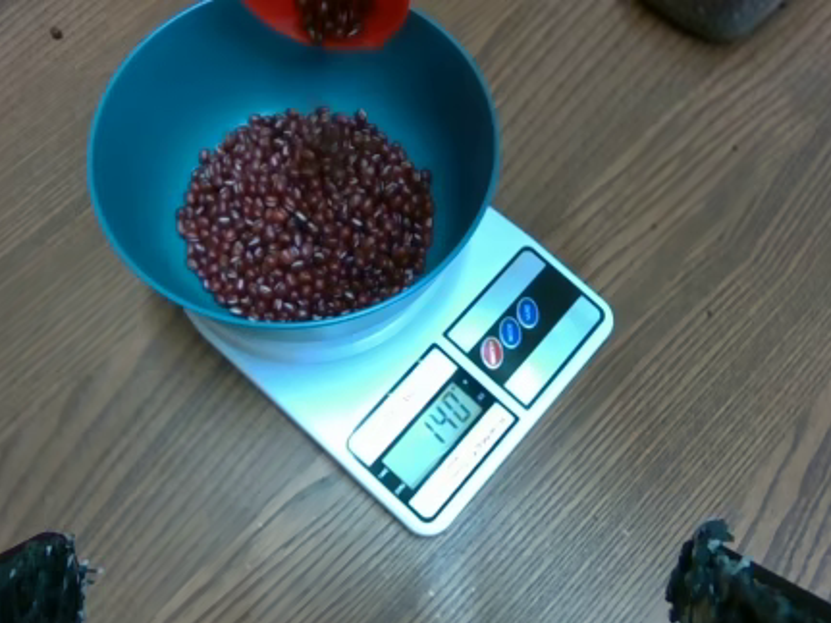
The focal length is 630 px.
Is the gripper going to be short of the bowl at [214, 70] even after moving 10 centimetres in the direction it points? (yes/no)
yes

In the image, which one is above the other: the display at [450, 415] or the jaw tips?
the display at [450, 415]

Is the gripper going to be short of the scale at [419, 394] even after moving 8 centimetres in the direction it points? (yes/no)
yes

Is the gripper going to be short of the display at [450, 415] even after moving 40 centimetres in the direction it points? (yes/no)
no

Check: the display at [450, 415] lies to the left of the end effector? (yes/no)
no

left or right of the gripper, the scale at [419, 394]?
right

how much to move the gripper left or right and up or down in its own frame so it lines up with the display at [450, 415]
3.1 centimetres to the right and 9.0 centimetres down

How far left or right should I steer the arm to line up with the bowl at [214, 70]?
8.2 centimetres to the left

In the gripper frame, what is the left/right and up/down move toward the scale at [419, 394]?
1.6 centimetres to the right and 8.2 centimetres down

